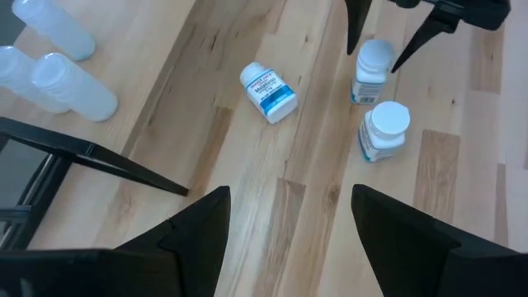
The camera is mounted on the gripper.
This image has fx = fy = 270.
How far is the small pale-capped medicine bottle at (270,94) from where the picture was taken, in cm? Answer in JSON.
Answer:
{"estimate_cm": 36.3}
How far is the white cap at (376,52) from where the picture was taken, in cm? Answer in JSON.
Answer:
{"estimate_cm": 31.9}
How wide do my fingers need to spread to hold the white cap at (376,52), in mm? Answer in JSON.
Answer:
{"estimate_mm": 39}
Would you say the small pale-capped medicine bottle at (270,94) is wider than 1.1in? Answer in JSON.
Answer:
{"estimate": true}
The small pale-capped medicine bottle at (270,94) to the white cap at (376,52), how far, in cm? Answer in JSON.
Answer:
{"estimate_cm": 14.1}
